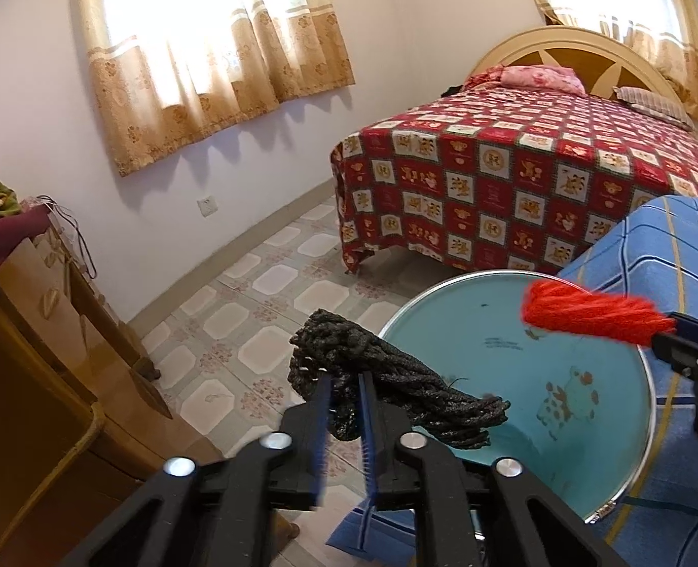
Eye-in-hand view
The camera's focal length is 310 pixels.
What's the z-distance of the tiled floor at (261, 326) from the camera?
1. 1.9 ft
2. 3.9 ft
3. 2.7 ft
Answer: 2
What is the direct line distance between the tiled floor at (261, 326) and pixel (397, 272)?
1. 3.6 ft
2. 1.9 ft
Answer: 2
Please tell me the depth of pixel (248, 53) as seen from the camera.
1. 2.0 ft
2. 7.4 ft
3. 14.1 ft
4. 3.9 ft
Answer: 4
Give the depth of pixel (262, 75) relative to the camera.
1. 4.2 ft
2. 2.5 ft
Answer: 1
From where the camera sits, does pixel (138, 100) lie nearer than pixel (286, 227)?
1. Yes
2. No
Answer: 1
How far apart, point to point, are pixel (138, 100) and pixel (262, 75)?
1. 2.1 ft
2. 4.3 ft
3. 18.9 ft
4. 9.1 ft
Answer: 1
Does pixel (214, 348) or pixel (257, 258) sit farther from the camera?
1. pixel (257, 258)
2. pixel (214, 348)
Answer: 1
